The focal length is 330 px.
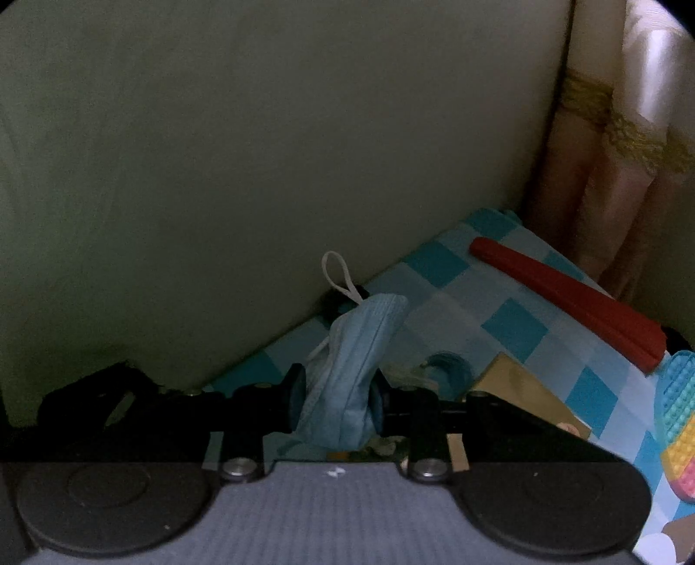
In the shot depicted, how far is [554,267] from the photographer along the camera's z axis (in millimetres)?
317

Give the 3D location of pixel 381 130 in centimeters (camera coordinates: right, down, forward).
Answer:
(3.0, -11.6, 20.1)

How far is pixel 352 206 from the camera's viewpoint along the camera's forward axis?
0.237 meters

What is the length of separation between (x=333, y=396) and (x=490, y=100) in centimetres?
30.7

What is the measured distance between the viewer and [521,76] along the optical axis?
254mm

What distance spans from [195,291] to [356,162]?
0.452ft

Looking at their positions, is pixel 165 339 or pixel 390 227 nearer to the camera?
pixel 165 339

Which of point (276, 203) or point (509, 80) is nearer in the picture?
point (276, 203)

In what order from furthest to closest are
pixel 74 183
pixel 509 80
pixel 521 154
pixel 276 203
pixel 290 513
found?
pixel 521 154
pixel 509 80
pixel 276 203
pixel 74 183
pixel 290 513

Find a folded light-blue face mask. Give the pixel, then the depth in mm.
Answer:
(352, 370), 142 mm

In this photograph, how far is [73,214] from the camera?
108mm

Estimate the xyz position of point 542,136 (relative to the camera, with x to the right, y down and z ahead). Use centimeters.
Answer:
(31.9, -25.2, 38.5)

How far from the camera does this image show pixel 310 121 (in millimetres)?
165

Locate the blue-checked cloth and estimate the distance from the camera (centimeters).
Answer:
(513, 326), 27.5 centimeters

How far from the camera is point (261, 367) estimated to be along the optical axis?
0.260 m

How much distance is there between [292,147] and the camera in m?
0.169

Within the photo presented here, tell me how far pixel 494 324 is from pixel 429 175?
15.0 cm

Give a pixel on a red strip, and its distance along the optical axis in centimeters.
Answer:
[564,299], 27.9 centimeters

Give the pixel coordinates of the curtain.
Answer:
[616, 152]

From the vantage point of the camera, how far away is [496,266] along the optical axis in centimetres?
32.0

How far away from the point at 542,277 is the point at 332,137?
0.856 feet
